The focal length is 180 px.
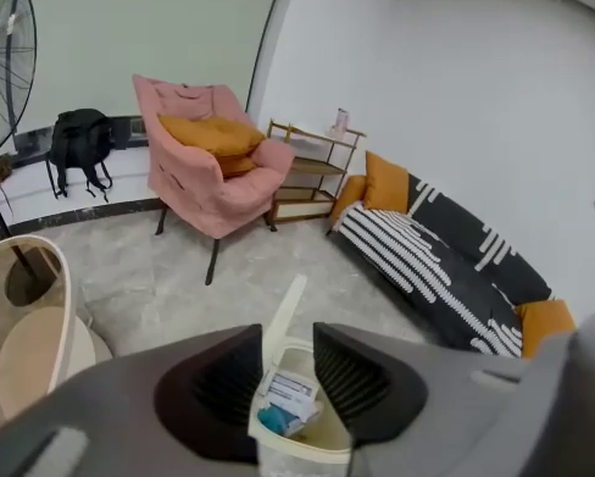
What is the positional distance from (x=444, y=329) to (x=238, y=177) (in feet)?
4.430

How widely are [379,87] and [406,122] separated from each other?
0.448 metres

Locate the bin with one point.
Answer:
(300, 455)

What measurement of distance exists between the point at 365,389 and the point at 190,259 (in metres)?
1.032

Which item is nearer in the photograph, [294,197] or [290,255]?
[290,255]

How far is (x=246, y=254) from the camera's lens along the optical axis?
105.2 cm

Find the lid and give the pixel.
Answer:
(288, 299)

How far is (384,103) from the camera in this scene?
1.354 m

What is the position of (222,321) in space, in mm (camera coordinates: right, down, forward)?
(-317, 355, 707)

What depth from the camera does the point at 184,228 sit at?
105.7 centimetres

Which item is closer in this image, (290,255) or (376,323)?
(376,323)

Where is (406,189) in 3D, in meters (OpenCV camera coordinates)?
(0.854, -0.380, 1.301)

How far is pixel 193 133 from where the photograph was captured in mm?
587

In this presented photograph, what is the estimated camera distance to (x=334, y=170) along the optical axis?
1.438 metres

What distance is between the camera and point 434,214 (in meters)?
1.229

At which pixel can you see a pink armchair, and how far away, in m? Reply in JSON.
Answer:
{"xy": [206, 171], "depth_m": 0.521}

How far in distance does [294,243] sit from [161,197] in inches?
33.67

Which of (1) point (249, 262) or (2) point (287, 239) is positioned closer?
(1) point (249, 262)

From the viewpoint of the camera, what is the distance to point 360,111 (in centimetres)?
144.3

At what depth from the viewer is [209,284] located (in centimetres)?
82.1
